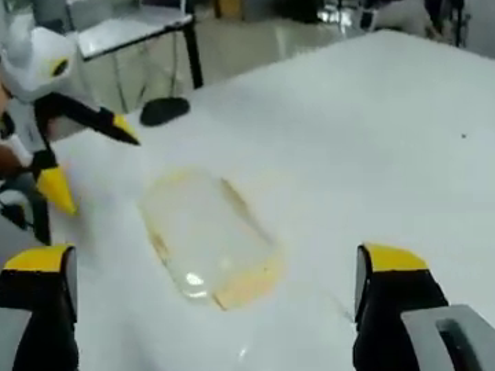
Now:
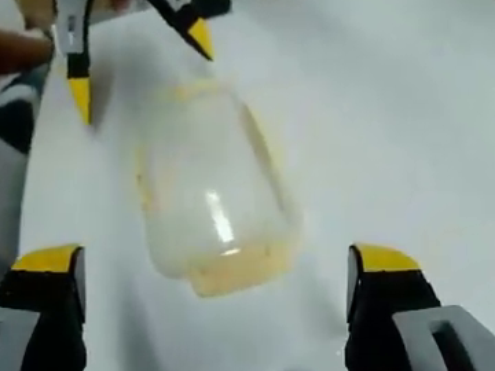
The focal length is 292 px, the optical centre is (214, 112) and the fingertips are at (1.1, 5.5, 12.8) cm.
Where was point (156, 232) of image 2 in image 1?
[175, 277]
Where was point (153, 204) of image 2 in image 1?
[169, 256]
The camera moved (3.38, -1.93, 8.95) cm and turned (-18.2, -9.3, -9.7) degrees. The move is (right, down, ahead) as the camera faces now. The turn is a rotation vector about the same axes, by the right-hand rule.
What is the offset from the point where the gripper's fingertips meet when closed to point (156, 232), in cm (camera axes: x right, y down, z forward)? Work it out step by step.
Match in image 1: (175, 277)
Lens distortion: too large to triangulate
Depth ≈ 20.1 cm
Right of the camera ≈ -4.3 cm
Down from the camera ≈ 9.0 cm
Offset = (right, down, depth) - fingertips = (-4.3, 9.0, 20.1) - (1.1, 5.5, 12.8) = (-5.4, 3.5, 7.3) cm
Would closing now pinch that exact spot? no
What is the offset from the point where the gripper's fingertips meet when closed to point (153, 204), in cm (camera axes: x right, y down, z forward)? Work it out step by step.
Match in image 1: (169, 256)
Lens distortion: too large to triangulate
Depth ≈ 21.9 cm
Right of the camera ≈ -4.8 cm
Down from the camera ≈ 7.2 cm
Offset = (right, down, depth) - fingertips = (-4.8, 7.2, 21.9) - (1.1, 5.5, 12.8) = (-5.9, 1.7, 9.1) cm
Would closing now pinch that exact spot? no
